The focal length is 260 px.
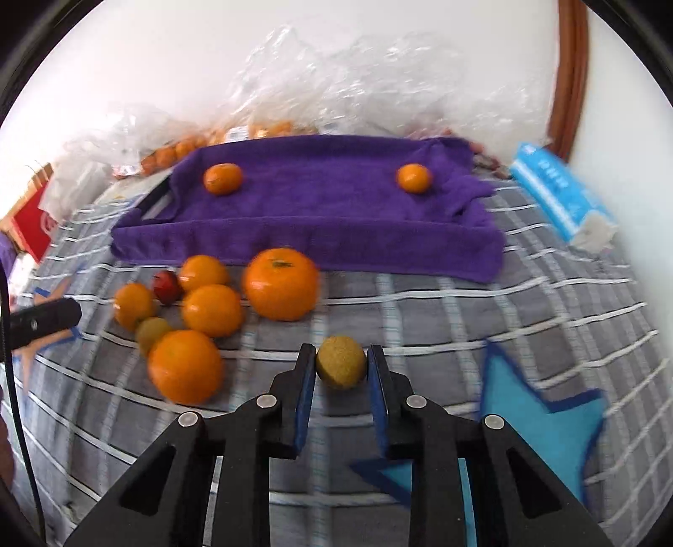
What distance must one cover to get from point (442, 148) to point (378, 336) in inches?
10.15

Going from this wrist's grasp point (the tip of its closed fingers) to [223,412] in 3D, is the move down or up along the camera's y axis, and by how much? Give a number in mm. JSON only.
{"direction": "down", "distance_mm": 27}

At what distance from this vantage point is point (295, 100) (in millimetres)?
336

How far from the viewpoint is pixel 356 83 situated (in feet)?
0.912

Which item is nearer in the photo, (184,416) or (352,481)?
(184,416)

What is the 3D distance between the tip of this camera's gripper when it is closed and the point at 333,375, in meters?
0.024

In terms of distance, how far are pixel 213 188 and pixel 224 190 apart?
0.043ft

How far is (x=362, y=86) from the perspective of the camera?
278 mm

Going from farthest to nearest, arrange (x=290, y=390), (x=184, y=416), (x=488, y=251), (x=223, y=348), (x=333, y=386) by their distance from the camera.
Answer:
(x=488, y=251) → (x=223, y=348) → (x=333, y=386) → (x=290, y=390) → (x=184, y=416)

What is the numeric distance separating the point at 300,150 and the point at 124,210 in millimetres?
264

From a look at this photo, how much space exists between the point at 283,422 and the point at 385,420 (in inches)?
1.20

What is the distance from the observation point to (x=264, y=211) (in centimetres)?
22.3

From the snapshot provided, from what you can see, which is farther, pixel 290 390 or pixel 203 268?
pixel 203 268

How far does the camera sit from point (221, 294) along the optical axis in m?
0.135

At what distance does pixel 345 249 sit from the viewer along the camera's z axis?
16.7 centimetres

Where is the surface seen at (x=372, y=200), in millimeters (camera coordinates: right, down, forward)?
(29, -80, 232)

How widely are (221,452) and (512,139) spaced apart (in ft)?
1.748

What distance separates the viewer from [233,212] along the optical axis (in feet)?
0.738

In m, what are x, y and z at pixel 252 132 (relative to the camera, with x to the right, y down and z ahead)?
(-0.139, -0.239, 0.334)

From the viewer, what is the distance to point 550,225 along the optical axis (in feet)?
0.693

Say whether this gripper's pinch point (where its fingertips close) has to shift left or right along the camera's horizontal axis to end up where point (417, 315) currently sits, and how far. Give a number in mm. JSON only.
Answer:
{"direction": "right", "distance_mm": 45}

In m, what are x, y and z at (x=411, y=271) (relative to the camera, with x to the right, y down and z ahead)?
(0.047, -0.010, 0.172)

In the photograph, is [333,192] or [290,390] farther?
[333,192]

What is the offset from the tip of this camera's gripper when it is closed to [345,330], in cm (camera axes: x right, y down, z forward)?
(0.1, -1.2, 1.8)

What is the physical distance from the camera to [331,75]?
1.001ft

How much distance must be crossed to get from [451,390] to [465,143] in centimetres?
30.8

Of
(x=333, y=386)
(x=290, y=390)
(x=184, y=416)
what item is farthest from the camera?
(x=333, y=386)
